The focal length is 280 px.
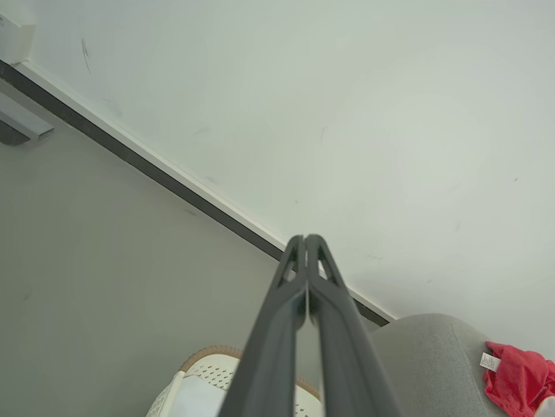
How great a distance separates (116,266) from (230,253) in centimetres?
27.2

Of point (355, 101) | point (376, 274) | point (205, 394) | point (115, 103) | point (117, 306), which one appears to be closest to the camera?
point (205, 394)

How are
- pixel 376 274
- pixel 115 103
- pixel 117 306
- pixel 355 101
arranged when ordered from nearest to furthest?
pixel 117 306
pixel 355 101
pixel 115 103
pixel 376 274

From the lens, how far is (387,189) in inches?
26.22

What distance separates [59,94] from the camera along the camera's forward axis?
2.093ft

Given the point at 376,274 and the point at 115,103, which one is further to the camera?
the point at 376,274

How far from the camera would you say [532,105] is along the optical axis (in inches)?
20.28

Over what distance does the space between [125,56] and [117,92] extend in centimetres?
8.3

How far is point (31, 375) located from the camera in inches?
14.87

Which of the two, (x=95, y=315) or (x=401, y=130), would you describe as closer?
(x=95, y=315)

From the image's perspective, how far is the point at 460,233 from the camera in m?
0.703

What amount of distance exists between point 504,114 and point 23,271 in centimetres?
91.2

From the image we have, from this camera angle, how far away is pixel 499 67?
19.38 inches

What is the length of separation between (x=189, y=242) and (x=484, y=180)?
28.02 inches

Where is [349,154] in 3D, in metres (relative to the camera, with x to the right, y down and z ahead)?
(0.163, -0.121, 0.633)

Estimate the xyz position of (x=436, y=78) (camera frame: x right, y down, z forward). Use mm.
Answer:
(306, -251, 522)

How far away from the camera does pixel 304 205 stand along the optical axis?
72.8 centimetres

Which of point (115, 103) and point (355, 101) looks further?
point (115, 103)

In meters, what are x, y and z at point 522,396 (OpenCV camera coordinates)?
(0.403, 0.310, 0.402)

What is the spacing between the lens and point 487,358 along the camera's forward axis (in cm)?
47.1

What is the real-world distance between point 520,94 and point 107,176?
0.886 m

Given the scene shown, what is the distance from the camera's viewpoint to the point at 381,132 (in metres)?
0.594

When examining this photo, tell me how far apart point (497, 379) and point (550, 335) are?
0.735 metres
